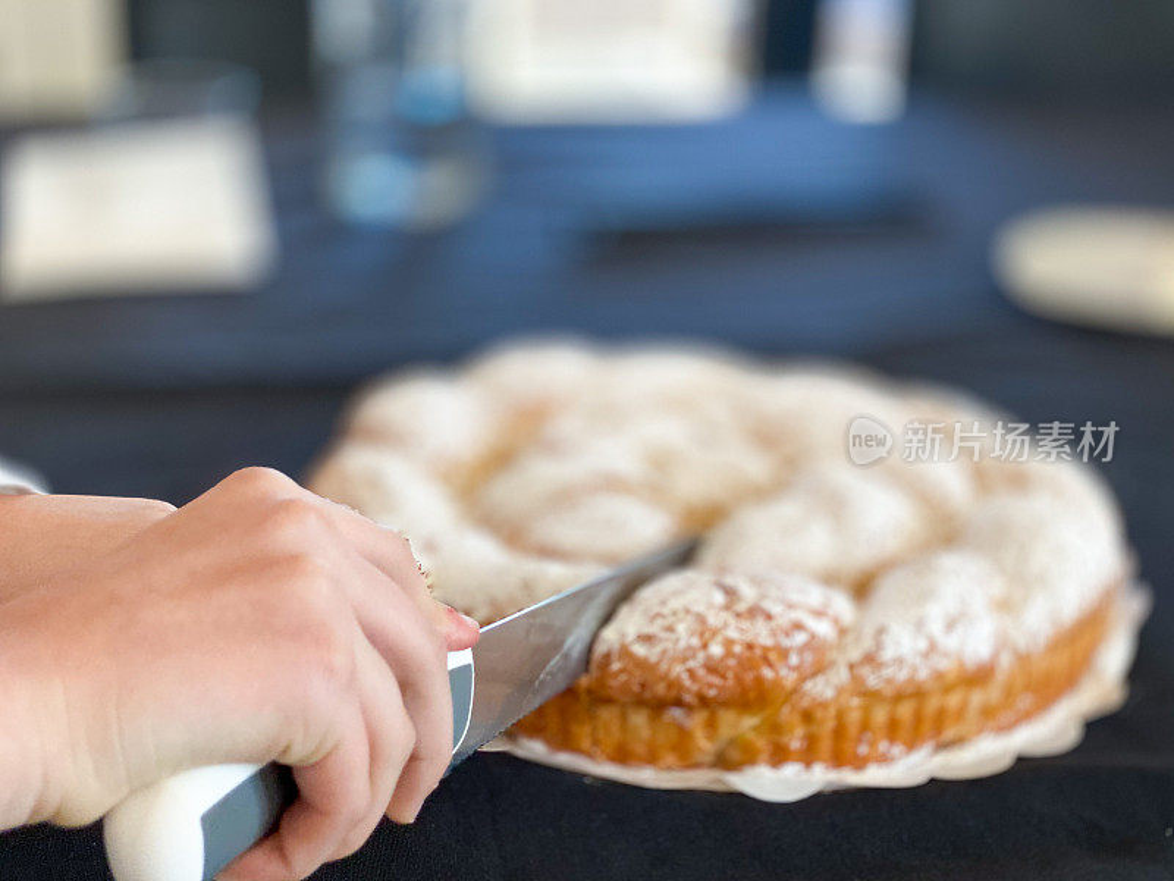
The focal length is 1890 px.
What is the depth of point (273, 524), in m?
0.434
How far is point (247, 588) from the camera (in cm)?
42.6
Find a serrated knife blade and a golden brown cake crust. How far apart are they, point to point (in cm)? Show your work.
Serrated knife blade: at (549, 645), depth ≈ 53.7 cm
Golden brown cake crust: at (775, 555), depth ≈ 61.2 cm
Offset in the image plane ≈ 7.5 cm
Depth offset = 61.2 − 53.7 = 7.5 cm
Total distance = √(offset in the image plane² + depth offset²) = √(7.5² + 7.5²) = 10.6 cm
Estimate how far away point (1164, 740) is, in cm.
60.9
